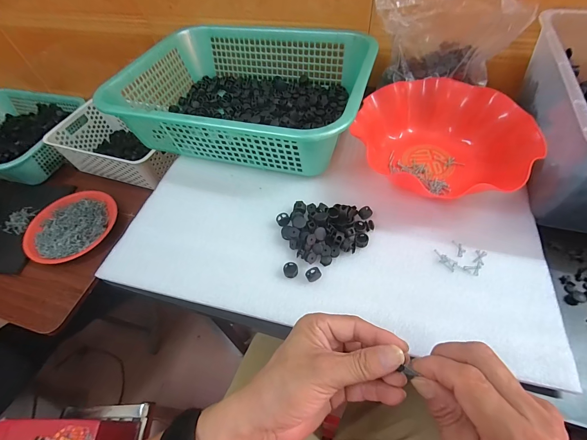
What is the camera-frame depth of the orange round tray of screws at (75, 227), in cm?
68.9
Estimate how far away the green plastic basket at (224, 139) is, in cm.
49.0
